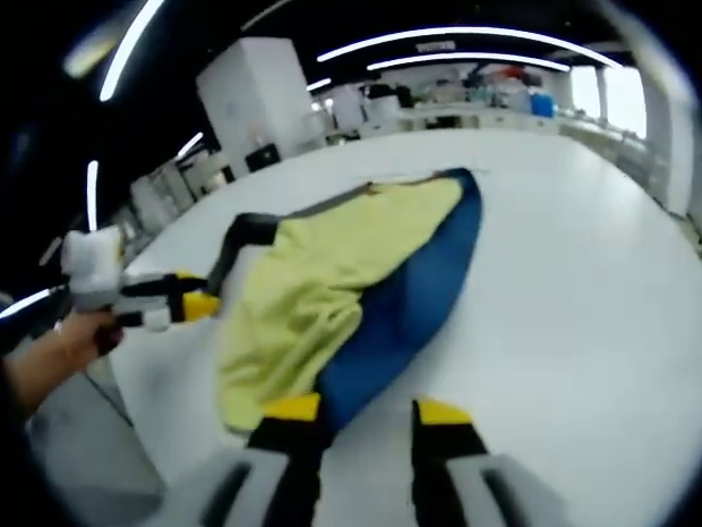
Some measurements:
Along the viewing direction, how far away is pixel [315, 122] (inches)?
The z-distance from the camera to pixel [315, 122] is 89.9 in.
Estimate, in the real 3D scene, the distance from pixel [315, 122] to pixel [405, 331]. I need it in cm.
Straight-line distance, pixel [315, 122] to pixel [405, 331]: 270.9 cm.
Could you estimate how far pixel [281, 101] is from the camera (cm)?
The camera is separated from pixel [281, 101] by 234.8 cm.
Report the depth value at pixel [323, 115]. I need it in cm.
The camera is separated from pixel [323, 115] by 224.6 cm.
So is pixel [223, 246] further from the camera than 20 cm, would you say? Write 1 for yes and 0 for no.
1
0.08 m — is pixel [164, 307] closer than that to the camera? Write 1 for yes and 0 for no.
0
